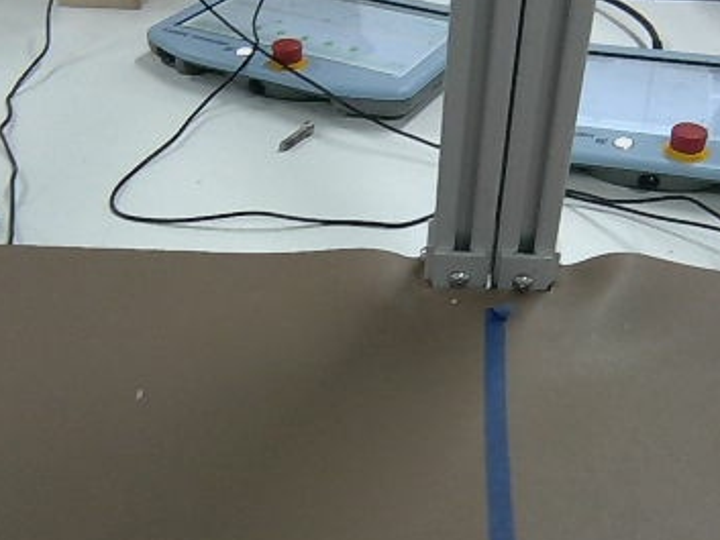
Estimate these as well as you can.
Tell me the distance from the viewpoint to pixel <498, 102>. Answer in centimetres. 42.1
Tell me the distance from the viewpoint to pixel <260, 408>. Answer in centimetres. 42.4
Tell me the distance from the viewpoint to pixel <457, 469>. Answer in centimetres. 39.3
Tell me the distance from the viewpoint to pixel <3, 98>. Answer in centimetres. 90.0
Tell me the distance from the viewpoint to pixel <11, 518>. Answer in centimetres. 37.6
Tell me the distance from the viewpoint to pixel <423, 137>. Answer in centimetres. 84.2
